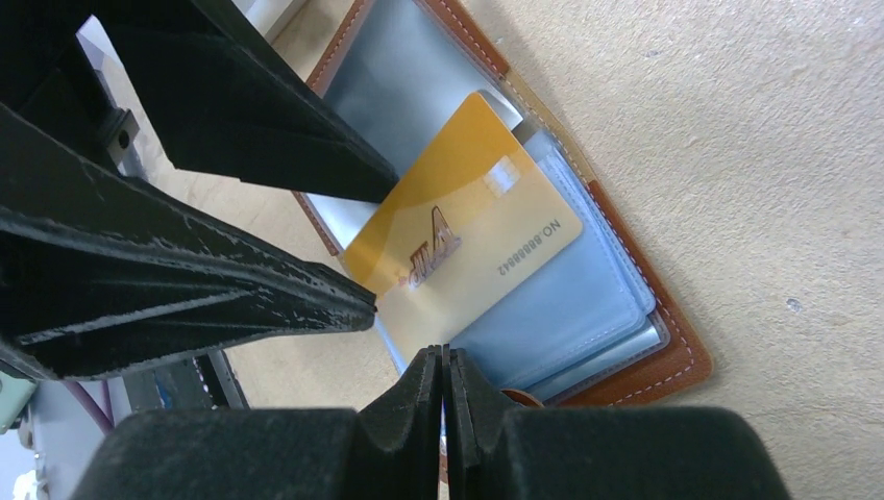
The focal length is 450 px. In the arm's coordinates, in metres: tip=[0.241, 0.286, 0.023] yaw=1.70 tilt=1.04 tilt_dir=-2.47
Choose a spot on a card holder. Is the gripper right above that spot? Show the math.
Card holder: at (421, 20)
Spot straight below the gripper: (470, 331)
Gap right in the image ≈ -0.007 m
Gap up in the image ≈ 0.106 m
Image right, in the arm's axes = (cos(yaw), sin(yaw)) = (cos(1.70), sin(1.70)) = (-0.129, 0.992)
Image up, in the arm's axes = (-sin(yaw), cos(yaw)) = (-0.992, -0.129)
Move = gap right · image right + gap up · image up = -0.007 · (-0.129, 0.992) + 0.106 · (-0.992, -0.129) = (-0.104, -0.021) m
New position = tip + move = (0.241, 0.286) + (-0.104, -0.021) = (0.137, 0.265) m
Length of the move = √((-0.104)² + (-0.021)²) = 0.106 m
Lined up (within 0.02 m)? 0.106 ≥ 0.02, so no
